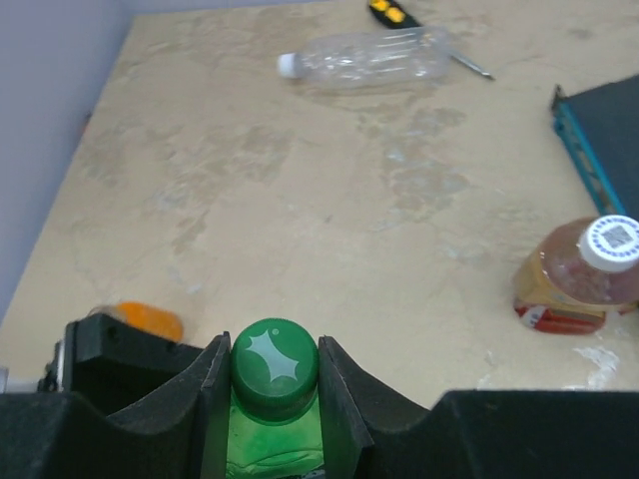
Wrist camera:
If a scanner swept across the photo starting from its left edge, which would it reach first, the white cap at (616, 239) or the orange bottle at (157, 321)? the orange bottle
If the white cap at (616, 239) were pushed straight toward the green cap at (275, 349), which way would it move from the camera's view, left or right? left
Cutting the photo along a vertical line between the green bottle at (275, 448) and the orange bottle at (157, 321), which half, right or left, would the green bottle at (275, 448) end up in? right
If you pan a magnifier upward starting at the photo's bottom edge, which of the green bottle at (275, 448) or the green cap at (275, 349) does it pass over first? the green bottle
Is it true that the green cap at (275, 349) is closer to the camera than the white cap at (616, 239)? yes
